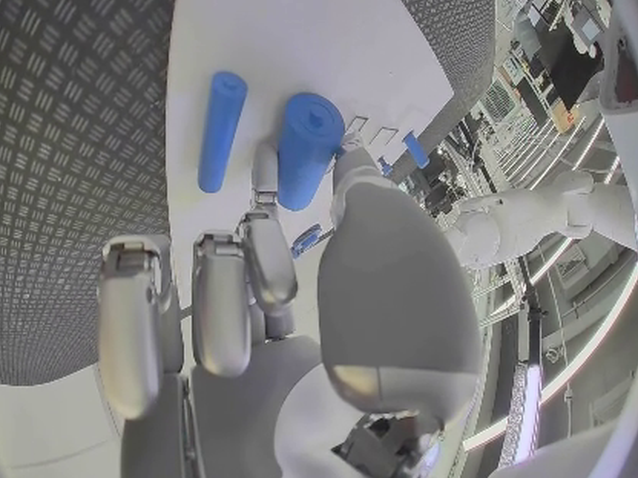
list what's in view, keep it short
robot hand, blue cylinders, white board, patterned grey surface, robot arm, strip lights

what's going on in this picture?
A grey robot hand has its fingers around a blue cylinder on a white surface, with a lab-like room in the background.

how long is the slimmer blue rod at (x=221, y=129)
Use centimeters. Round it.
Looks like 5 cm.

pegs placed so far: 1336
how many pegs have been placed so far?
1336 pegs

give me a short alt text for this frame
Wrist view of robot hand at blue cylinder

